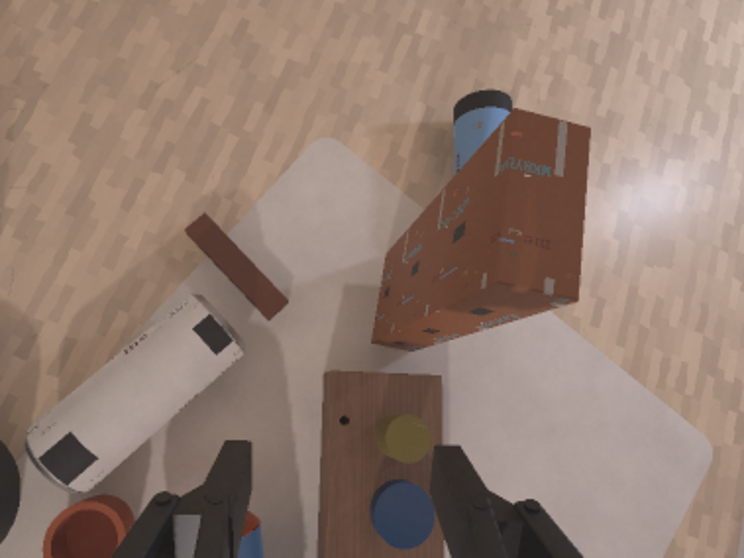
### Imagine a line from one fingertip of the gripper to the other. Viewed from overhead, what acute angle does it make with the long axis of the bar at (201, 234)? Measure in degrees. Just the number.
45

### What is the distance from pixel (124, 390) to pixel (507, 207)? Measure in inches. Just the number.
9.1

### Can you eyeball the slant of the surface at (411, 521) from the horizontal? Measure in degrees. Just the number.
0

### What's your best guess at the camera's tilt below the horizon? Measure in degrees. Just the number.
71

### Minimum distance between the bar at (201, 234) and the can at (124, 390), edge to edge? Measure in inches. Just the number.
1.0

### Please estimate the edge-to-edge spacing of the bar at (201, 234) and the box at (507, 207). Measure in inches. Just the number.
2.6

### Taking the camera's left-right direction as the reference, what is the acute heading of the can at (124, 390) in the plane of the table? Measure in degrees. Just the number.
44

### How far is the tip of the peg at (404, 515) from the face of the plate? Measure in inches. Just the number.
0.5

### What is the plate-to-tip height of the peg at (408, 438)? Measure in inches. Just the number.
1.1

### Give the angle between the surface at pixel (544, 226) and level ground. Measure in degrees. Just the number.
0

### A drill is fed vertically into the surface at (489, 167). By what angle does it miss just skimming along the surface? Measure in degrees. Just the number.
0

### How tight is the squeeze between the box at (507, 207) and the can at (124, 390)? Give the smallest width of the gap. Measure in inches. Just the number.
3.6

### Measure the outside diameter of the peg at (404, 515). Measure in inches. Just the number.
1.5

